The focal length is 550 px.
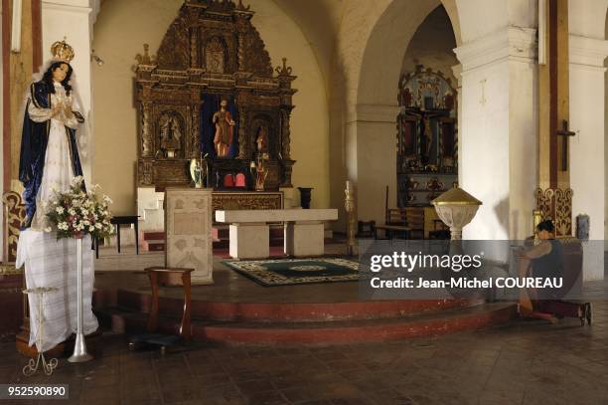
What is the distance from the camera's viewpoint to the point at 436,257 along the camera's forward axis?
8469mm

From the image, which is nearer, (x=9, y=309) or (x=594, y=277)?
(x=9, y=309)

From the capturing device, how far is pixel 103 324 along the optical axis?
6.06m

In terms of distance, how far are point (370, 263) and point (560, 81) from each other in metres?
3.81

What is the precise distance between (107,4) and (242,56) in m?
3.33

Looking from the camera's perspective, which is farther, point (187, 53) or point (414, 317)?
point (187, 53)

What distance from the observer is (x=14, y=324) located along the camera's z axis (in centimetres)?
563

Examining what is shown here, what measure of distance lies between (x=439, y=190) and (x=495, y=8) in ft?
27.7

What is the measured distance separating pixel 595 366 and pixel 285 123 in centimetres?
1053

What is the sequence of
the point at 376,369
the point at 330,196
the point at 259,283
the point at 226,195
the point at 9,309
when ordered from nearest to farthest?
the point at 376,369 < the point at 9,309 < the point at 259,283 < the point at 226,195 < the point at 330,196

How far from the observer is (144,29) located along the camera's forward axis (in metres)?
13.2

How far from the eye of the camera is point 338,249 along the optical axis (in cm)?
1112

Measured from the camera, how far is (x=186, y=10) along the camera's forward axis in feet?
43.7

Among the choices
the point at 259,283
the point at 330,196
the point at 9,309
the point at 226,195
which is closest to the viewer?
the point at 9,309

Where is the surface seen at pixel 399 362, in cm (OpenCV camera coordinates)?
(81, 136, 467)

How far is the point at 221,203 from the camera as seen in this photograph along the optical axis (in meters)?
12.4

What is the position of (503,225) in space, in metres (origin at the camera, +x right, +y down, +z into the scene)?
(2.71, 0.31, 7.48)

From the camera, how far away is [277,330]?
5.27 meters

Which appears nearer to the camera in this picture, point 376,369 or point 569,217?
point 376,369

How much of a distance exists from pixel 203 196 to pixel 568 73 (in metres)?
5.41

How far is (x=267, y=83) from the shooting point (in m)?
13.9

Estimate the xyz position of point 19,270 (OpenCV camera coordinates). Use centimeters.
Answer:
(-300, 71, 580)

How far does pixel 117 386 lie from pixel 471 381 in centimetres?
266
